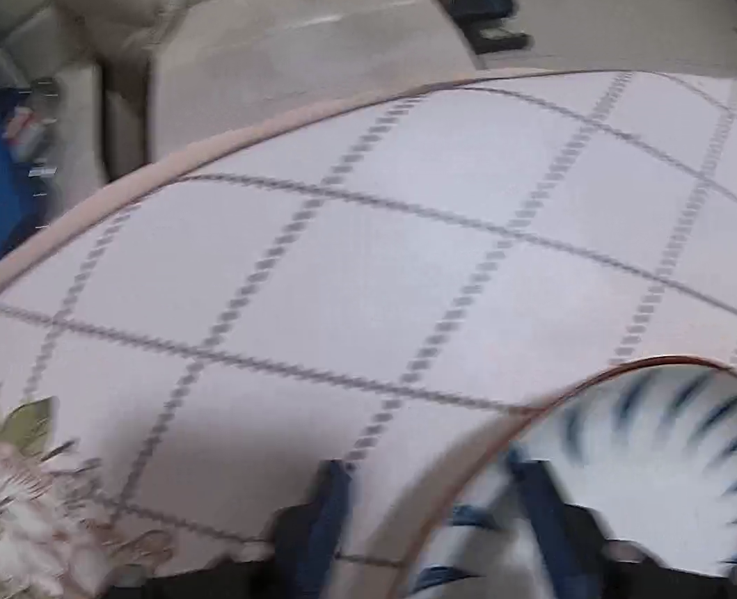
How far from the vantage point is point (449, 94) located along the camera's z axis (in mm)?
137

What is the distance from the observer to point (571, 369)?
0.404ft

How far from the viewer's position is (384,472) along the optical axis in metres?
0.12

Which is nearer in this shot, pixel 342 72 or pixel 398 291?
pixel 398 291

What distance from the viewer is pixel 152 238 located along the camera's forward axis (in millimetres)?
127

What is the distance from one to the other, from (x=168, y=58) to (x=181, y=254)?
0.53 metres

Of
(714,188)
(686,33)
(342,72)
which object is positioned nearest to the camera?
(714,188)

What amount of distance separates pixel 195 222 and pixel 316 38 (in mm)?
480

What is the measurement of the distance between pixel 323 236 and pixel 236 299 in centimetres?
3.2

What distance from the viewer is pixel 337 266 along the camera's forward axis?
12.6 centimetres

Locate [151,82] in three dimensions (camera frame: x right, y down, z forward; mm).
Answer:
(-311, -308, 487)

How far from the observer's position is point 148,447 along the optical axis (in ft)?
0.38

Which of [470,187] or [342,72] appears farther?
[342,72]

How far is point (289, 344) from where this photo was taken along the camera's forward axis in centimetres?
12.3

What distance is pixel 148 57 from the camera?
1.577 ft

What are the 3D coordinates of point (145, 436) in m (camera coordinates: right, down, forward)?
(-0.072, 0.040, 0.117)

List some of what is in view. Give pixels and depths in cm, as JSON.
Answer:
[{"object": "checked tablecloth", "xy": [431, 232], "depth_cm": 12.8}]

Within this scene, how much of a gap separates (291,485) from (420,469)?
3.9 cm
